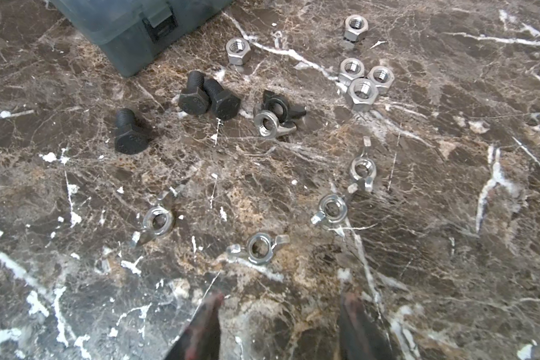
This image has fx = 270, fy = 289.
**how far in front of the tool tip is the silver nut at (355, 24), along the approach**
0.226 m.

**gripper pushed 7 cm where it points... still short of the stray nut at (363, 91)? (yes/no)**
Yes.

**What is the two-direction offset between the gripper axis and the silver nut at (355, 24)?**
0.072 m right; 0.082 m up.

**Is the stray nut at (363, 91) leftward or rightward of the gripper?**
Right.

